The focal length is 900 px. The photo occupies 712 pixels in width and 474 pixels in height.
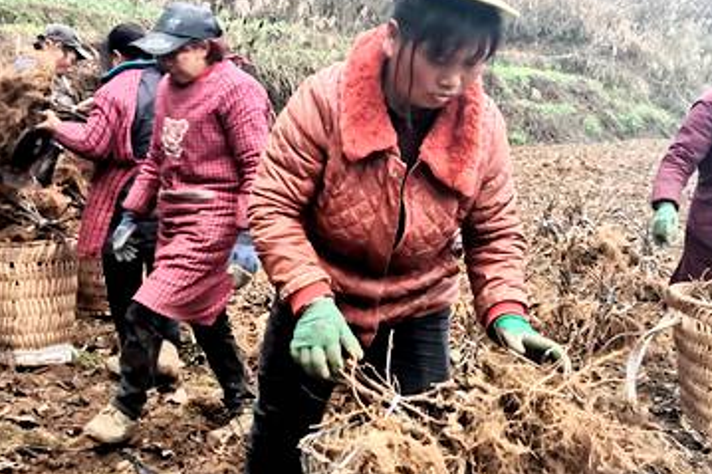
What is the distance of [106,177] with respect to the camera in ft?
13.4

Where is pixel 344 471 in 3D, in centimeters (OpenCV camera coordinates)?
(-2, 43, 165)

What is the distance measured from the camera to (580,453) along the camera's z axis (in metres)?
1.84

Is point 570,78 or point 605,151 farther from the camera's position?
point 570,78

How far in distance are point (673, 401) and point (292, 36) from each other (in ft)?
28.8

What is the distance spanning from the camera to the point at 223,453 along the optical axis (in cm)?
347

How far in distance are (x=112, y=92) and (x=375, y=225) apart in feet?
7.29

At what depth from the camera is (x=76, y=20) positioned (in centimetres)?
1053

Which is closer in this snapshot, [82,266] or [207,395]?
[207,395]

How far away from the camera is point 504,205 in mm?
2360

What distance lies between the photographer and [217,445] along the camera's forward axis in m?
3.54

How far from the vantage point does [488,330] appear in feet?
7.37

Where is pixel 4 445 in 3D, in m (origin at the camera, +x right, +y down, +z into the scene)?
(-1.37, 0.81, 3.44)

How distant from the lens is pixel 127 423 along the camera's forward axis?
11.4 feet

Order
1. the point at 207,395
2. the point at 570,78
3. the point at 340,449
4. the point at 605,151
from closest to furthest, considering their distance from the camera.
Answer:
the point at 340,449 → the point at 207,395 → the point at 605,151 → the point at 570,78

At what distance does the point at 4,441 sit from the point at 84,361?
0.99 meters

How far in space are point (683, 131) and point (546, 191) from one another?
5.06 metres

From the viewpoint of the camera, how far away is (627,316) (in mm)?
4724

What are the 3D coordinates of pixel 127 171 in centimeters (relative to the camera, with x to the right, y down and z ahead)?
(-103, -30, 404)

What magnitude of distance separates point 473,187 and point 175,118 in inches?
65.4

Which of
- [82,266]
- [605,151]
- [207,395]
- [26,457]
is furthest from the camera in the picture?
[605,151]

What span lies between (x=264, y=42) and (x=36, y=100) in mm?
7458

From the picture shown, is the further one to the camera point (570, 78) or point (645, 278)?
point (570, 78)
